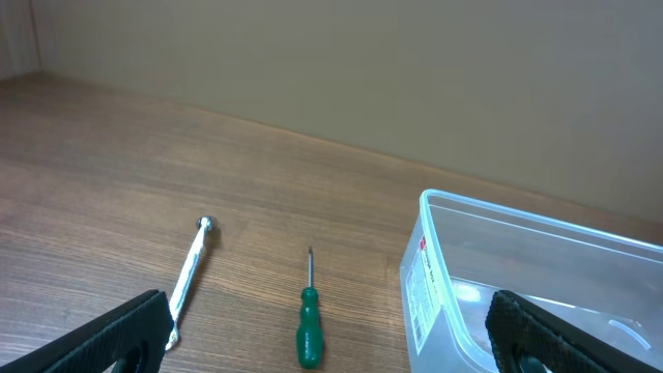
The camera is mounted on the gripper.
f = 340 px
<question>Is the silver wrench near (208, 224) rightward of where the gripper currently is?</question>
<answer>no</answer>
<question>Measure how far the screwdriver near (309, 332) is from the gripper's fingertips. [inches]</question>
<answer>7.3in</answer>
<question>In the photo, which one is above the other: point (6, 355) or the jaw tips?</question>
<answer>the jaw tips</answer>
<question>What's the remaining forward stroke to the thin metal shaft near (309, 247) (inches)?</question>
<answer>9.0in</answer>
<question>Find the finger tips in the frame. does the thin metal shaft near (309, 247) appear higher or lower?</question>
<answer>higher</answer>
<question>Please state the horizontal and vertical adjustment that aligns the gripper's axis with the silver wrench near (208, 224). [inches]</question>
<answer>left: 4.9in, down: 4.3in</answer>
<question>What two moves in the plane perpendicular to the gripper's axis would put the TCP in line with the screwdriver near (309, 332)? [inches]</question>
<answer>left: 0.7in, down: 5.7in</answer>
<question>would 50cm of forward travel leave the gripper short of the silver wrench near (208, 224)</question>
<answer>no</answer>
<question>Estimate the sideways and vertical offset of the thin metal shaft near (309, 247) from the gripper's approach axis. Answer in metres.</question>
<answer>left: 0.026m, down: 0.147m</answer>
